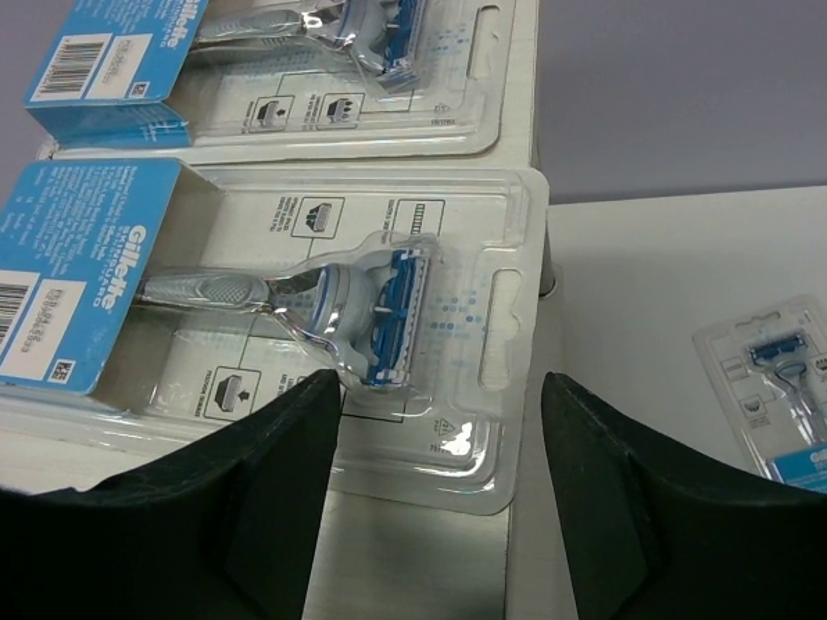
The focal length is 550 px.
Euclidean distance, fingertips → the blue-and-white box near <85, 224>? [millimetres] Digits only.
124
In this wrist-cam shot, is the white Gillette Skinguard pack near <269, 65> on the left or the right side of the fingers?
left
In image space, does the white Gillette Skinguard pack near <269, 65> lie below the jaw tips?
no
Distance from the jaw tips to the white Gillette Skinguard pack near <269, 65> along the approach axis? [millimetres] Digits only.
121
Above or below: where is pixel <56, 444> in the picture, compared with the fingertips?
below
